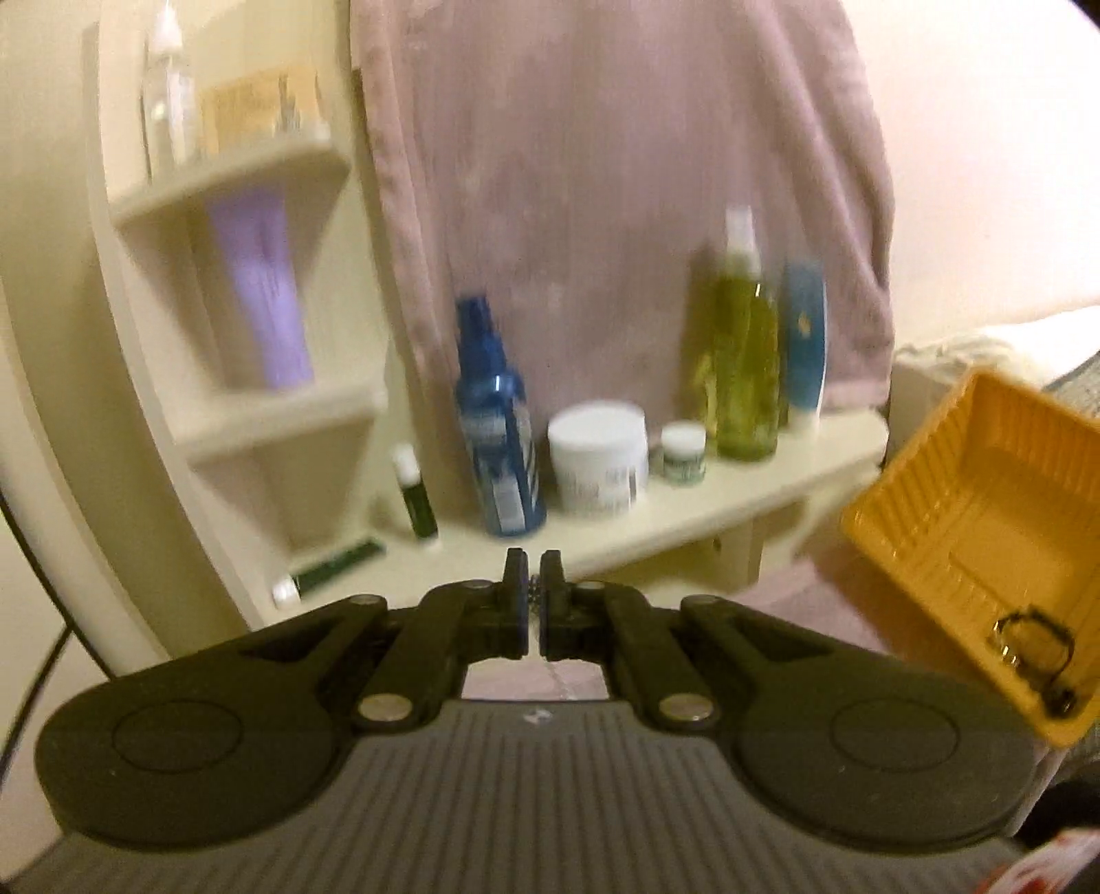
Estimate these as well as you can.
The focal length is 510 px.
Compute the real length of the blue spray bottle located at (490, 395). [inches] Answer: 5.8 in
Quick check: the blue spray bottle located at (490, 395) wider than 1 in? Answer yes or no. Answer: Yes
At what distance from the camera does the pale pink cloth located at (563, 153) appear? [inches] Answer: 11.1 in
How much distance separates the camera from the blue spray bottle located at (490, 395)? [inches] Answer: 11.3 in
